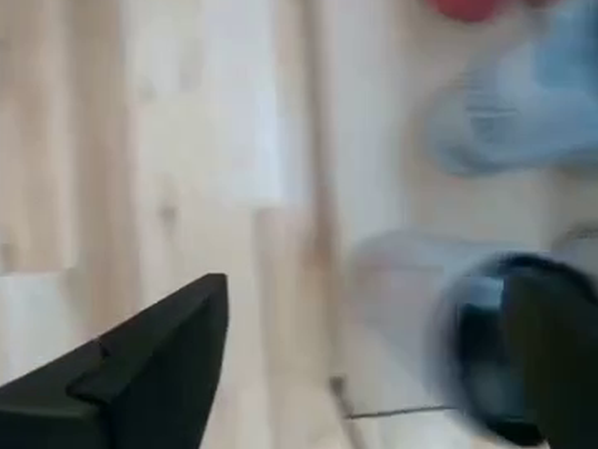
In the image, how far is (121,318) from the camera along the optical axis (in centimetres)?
27.6

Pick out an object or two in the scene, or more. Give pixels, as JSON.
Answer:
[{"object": "dark-topped can", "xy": [497, 352]}]

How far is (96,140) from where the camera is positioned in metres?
0.281

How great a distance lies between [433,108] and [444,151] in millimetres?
26

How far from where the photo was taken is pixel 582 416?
0.258ft

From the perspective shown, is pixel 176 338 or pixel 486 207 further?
pixel 486 207

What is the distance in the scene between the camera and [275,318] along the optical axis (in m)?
0.283

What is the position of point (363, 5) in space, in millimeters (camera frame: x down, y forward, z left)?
(-121, 291, -36)

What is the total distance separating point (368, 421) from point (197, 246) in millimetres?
128

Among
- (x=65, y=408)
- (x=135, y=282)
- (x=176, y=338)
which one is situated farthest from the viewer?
(x=135, y=282)

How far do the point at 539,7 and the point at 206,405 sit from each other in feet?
0.960

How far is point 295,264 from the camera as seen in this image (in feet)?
0.939

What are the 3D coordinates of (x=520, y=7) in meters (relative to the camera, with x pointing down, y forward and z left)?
(-0.123, 0.294, -0.126)

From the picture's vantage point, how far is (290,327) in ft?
0.929

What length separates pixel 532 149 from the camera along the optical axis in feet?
0.694

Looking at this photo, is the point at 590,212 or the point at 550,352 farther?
the point at 590,212

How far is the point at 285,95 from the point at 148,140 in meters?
0.077

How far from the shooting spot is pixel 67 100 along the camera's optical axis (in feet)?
0.923
